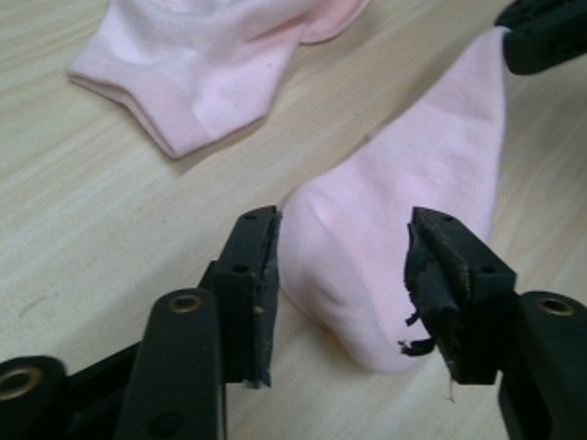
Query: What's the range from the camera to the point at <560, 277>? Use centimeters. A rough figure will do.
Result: Roughly 18 cm
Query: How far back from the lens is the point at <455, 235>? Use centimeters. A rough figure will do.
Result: Roughly 9 cm
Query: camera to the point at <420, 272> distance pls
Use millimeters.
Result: Roughly 90 mm
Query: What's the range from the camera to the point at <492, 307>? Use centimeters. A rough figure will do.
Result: Roughly 7 cm
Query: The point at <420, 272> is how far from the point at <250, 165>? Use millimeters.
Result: Roughly 99 mm
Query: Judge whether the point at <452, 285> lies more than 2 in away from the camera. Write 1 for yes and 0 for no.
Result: 1
